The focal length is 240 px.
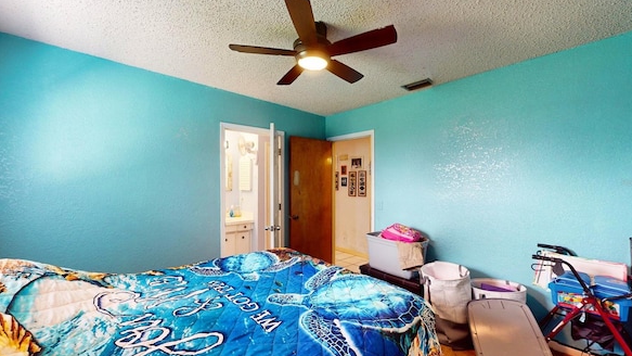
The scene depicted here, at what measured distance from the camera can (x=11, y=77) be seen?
168 cm

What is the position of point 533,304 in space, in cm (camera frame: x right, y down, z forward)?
(189, 110, 215)

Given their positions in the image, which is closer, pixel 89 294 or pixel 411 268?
pixel 89 294

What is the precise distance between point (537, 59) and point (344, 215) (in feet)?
12.1

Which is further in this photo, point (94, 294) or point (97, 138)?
point (97, 138)

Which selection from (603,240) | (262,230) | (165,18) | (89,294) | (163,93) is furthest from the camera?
(262,230)

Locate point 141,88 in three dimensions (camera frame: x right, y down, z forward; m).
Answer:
(-1.61, -0.82, 2.23)

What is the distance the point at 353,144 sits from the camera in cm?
492

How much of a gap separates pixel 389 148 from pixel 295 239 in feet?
5.65

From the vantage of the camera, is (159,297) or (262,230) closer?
(159,297)

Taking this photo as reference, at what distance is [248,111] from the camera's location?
2.96 meters

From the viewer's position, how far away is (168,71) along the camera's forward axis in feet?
7.54

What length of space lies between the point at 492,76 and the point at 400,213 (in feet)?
5.48

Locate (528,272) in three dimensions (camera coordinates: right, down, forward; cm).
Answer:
(184, 83, 216)

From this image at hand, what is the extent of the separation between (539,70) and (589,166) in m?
0.88

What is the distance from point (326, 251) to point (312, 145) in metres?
1.58

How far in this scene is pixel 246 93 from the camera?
2.88 metres

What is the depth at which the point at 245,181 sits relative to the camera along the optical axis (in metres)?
3.82

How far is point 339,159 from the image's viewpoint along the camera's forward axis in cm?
519

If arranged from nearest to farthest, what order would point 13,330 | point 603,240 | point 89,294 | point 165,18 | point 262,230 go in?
point 13,330
point 89,294
point 165,18
point 603,240
point 262,230

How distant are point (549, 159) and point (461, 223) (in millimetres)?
893

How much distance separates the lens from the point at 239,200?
3.89 metres

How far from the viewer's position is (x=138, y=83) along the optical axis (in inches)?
87.1
